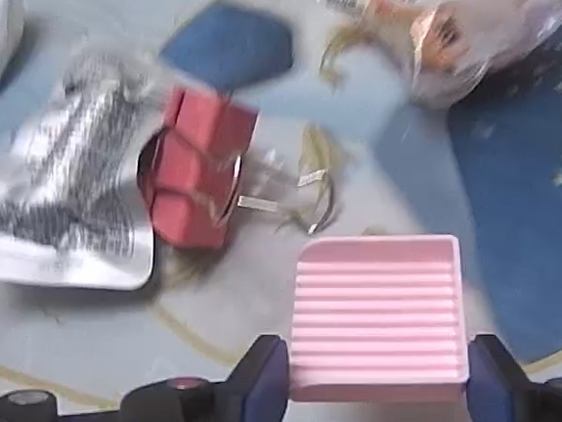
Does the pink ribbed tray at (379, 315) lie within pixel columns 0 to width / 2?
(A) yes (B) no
(B) no

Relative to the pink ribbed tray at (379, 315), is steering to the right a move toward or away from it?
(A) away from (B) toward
(B) toward

